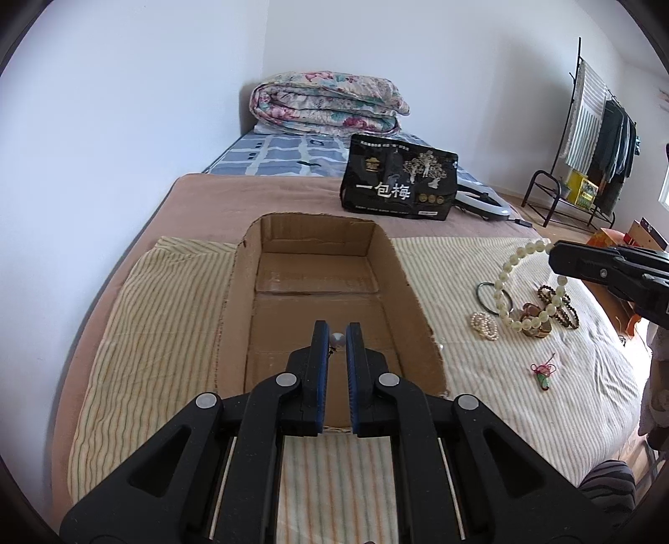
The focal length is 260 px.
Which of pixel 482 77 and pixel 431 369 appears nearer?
pixel 431 369

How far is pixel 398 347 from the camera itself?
0.255 m

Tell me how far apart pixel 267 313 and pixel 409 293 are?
0.155 metres

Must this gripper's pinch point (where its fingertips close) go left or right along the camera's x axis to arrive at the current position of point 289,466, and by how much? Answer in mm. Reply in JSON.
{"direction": "left", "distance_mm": 38}

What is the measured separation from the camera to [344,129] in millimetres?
1089

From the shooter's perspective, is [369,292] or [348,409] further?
[369,292]

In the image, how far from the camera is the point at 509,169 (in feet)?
5.683

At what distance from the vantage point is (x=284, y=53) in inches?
45.04

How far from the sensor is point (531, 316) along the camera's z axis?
0.319 metres

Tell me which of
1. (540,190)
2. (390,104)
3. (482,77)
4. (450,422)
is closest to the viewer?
(450,422)

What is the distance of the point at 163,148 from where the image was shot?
1.387 feet

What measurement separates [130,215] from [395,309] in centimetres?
45.5

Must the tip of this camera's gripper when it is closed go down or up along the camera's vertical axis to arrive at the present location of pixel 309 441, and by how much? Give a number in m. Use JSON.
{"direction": "down", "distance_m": 0.117}

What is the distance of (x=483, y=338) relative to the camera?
284 mm

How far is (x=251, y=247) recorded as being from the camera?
0.304 meters

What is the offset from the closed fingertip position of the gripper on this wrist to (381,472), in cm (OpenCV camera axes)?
(3.9, 14.3, 3.3)

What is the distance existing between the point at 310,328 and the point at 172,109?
1.819 ft

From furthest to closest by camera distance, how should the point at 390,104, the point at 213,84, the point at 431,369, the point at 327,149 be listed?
the point at 390,104 → the point at 327,149 → the point at 213,84 → the point at 431,369

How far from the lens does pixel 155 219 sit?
0.400 metres

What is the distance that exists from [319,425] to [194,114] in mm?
749

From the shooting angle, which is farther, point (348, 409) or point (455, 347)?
point (455, 347)

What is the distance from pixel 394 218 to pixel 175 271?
1.317 feet

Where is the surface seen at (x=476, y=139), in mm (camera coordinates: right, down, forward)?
(1076, -947, 1582)

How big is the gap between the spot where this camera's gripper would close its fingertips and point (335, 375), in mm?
120

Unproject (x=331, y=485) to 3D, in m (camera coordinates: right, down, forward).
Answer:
(-0.003, 0.181, 0.152)

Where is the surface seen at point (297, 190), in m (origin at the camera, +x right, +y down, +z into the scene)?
(-0.083, -0.162, 0.546)

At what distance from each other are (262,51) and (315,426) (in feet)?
5.638
